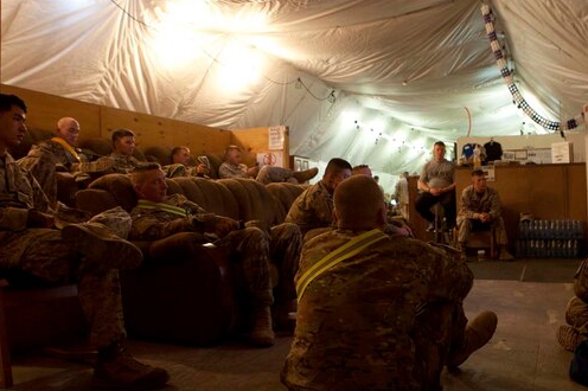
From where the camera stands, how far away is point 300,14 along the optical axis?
6.45 m

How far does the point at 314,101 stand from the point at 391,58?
231 centimetres

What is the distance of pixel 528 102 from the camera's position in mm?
10306

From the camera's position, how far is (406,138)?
47.7 feet

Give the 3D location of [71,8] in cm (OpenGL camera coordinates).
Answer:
(-245, 207, -567)

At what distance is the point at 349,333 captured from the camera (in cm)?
157

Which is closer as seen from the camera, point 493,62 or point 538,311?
point 538,311

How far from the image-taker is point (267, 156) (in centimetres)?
759

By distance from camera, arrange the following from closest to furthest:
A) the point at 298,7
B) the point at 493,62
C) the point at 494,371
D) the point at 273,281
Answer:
the point at 494,371 → the point at 273,281 → the point at 298,7 → the point at 493,62

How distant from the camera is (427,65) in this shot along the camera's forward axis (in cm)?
820

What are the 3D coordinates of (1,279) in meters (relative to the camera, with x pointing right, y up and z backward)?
(-1.24, -0.36, -2.24)

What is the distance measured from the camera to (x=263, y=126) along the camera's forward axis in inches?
356

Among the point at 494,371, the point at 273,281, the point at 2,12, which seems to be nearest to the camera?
the point at 494,371

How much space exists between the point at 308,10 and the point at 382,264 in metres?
5.31

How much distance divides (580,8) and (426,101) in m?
6.34

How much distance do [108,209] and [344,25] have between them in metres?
4.92

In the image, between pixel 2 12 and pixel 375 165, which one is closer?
pixel 2 12

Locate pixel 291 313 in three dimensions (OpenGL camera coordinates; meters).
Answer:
(-0.02, -0.83, -3.60)

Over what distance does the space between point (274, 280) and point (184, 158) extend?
10.8ft

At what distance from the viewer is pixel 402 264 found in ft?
5.23

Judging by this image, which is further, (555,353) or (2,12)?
(2,12)

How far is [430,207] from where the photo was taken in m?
7.27

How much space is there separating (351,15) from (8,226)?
524cm
